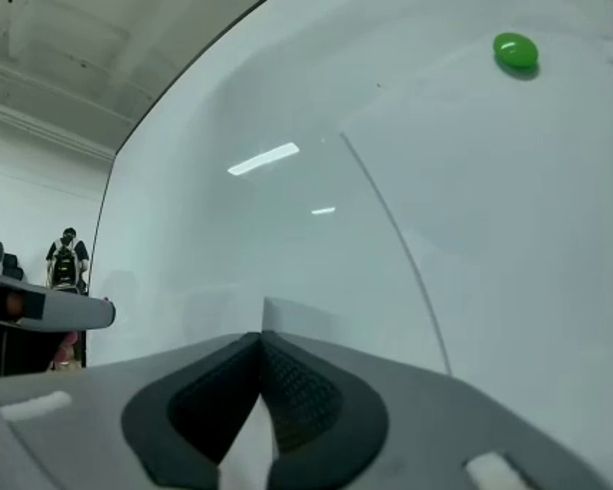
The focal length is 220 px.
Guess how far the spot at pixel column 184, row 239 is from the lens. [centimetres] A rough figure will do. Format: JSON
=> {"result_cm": 22}
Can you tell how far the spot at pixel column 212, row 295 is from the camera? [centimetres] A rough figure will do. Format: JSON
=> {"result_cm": 18}
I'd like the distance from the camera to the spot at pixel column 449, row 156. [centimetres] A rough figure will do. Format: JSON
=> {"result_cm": 11}
